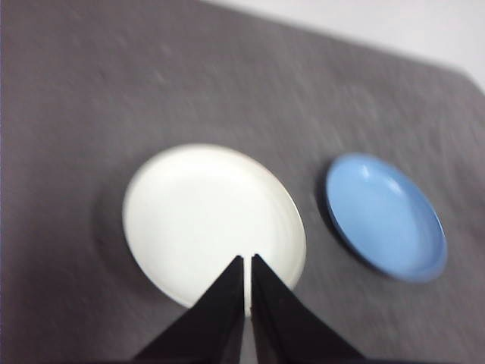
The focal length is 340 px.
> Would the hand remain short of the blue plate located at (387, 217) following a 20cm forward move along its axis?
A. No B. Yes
B.
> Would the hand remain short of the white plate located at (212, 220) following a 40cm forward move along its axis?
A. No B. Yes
A.
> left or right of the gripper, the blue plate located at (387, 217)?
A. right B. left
A.
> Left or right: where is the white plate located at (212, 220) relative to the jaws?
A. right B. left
B.
